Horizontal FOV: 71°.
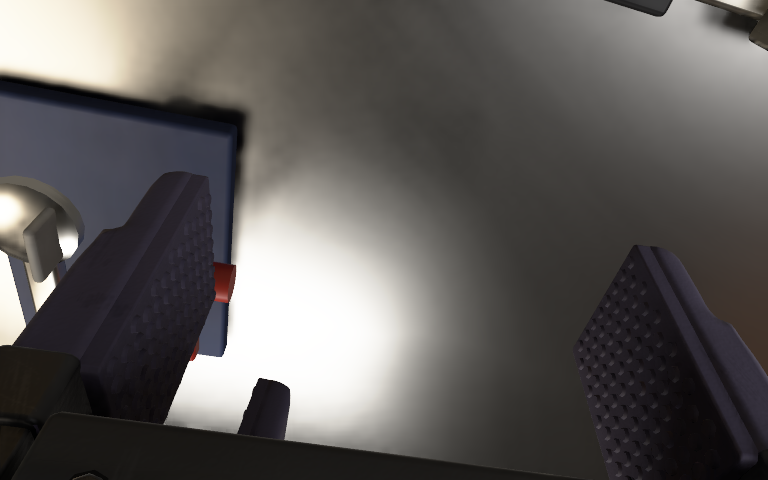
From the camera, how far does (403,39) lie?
180 millimetres

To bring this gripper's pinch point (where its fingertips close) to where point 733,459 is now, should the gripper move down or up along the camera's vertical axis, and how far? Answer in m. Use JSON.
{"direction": "down", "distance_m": 0.026}

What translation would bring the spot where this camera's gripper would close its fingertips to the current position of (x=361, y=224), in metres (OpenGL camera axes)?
(-0.016, 0.014, -0.094)

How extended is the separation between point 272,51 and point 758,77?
167 millimetres

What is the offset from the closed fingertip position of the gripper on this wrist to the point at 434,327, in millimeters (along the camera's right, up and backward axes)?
(18, -34, -129)

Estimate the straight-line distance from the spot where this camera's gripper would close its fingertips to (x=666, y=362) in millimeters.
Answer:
57

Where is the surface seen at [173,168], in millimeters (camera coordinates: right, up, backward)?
(-77, 26, -198)

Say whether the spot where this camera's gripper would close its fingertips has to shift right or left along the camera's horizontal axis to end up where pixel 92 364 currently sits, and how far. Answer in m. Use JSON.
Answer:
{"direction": "left", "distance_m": 0.048}

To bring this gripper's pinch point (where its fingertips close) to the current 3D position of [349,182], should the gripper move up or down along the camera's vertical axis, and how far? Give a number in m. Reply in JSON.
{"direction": "up", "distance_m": 0.030}

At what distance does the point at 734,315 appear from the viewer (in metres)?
0.254

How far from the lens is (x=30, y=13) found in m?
0.176

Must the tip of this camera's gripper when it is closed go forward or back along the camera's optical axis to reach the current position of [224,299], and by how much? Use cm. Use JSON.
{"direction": "forward", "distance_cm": 5.9}

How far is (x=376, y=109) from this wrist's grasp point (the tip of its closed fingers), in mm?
85

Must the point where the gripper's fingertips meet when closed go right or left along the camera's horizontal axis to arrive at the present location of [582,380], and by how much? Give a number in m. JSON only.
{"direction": "right", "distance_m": 0.044}

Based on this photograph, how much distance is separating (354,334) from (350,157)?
3.80 inches

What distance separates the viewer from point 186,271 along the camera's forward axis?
110 millimetres

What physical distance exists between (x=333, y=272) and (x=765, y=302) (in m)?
0.199

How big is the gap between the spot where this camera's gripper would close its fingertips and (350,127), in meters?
0.086

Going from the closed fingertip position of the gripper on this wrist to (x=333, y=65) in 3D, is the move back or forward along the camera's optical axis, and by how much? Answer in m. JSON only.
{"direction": "forward", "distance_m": 0.054}

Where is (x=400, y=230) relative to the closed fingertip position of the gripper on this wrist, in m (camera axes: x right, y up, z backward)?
(0.000, 0.012, -0.096)
